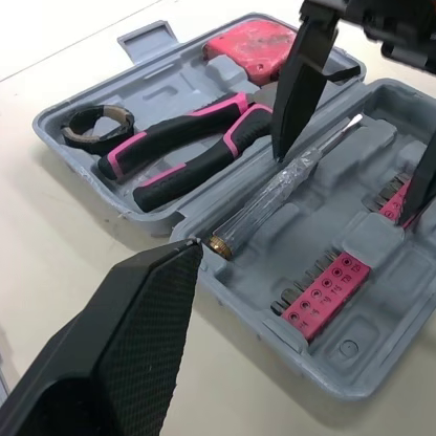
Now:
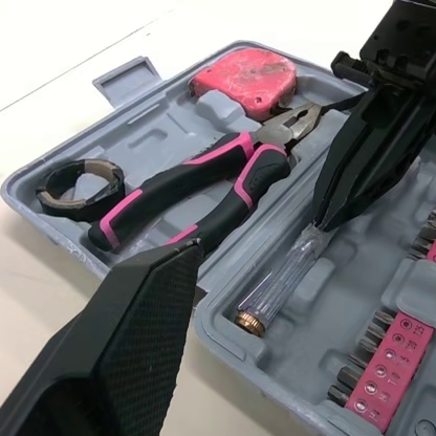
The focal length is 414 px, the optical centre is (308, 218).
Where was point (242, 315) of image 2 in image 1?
[213, 239]
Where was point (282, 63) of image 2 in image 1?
[288, 35]
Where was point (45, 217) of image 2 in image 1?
[66, 147]
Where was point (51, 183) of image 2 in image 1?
[74, 122]
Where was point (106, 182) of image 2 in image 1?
[118, 124]
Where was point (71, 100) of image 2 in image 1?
[102, 55]
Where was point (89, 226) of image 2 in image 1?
[99, 158]
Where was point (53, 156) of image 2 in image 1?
[78, 100]
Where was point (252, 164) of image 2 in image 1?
[242, 119]
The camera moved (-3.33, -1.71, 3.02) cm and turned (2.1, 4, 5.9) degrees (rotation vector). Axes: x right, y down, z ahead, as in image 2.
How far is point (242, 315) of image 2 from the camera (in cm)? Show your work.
Match in image 1: (213, 239)
Lens distortion: small
With the camera's turn undone = (213, 239) rotated by (-2.1, -4, -5.9) degrees = (185, 266)
Shift in x = 185 - 242 = -57 px
Pixels from centre = 185 - 308 = -123 px
Depth = (focal length * move right - pixels from centre * move ahead) / shift = (414 * (-3.33) - (-123) * 3.02) / (-57) = (-1378.62 - (-371.46)) / (-57) = -1007.16 / (-57) = 17.7 cm
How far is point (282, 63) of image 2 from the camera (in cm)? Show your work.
Match in image 1: (288, 35)
Lens distortion: small
With the camera's turn undone = (288, 35) rotated by (-2.1, -4, -5.9) degrees = (242, 56)
Shift in x = 242 - 282 = -40 px
Pixels from centre = 242 - 308 = -66 px
Depth = (focal length * move right - pixels from centre * move ahead) / shift = (414 * (-3.33) - (-66) * 3.02) / (-40) = (-1378.62 - (-199.32)) / (-40) = -1179.3 / (-40) = 29.5 cm
